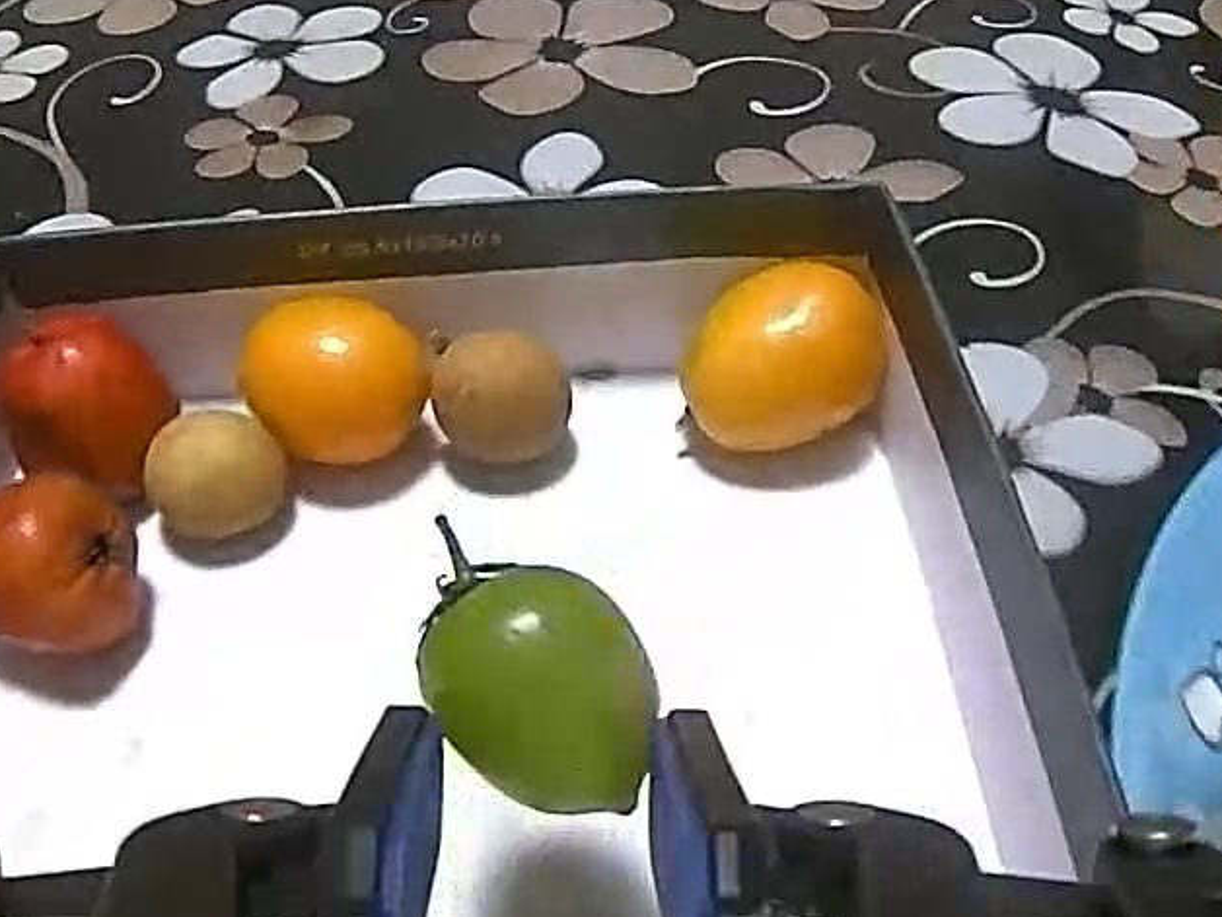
Question: To push the black-rimmed tray near (1001, 511) aside, should the gripper travel along the right or left part of the frame?
Answer: right

Question: The black-rimmed tray near (1001, 511) would end up on which side, left or right, if the picture were turned through 360°?
Answer: right

